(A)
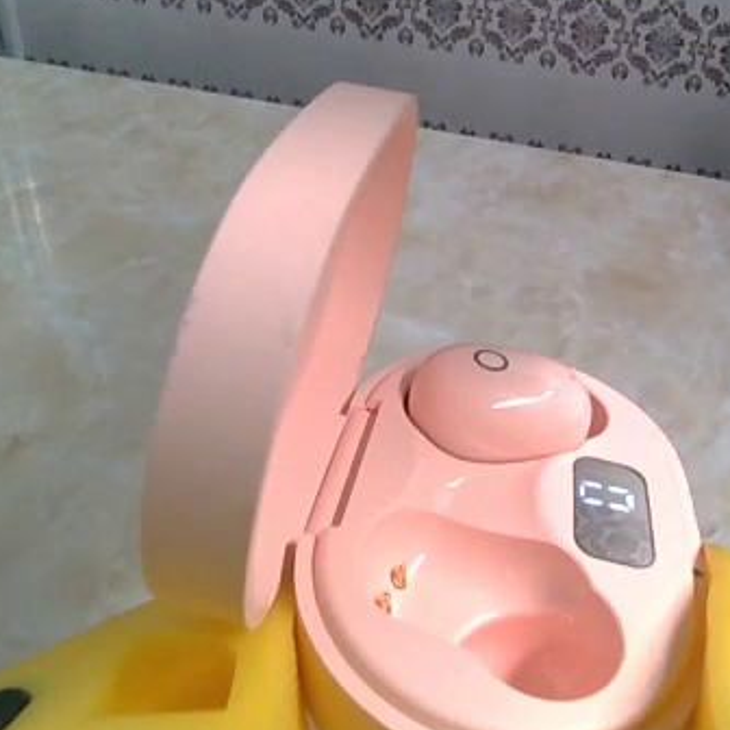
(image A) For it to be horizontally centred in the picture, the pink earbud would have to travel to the left.
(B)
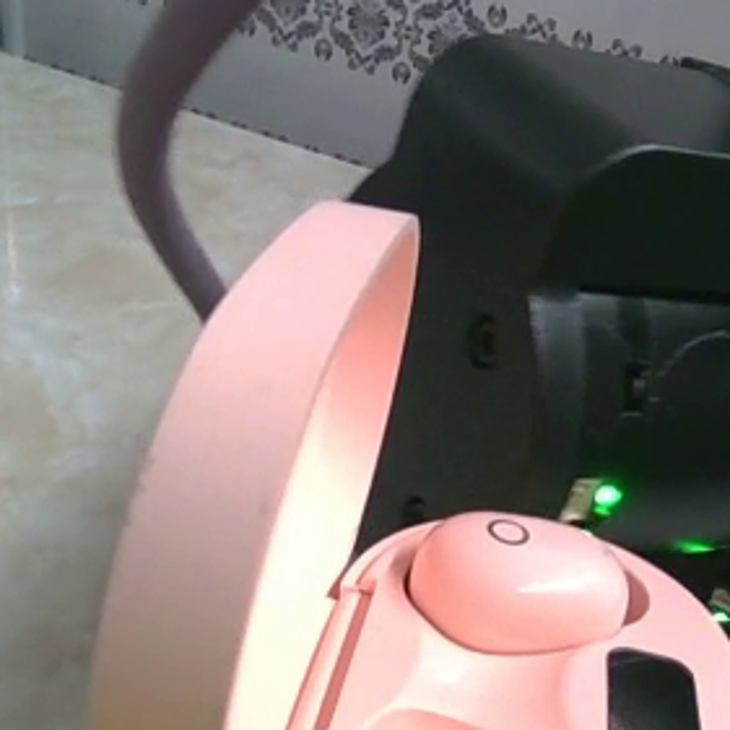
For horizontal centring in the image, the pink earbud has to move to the left.
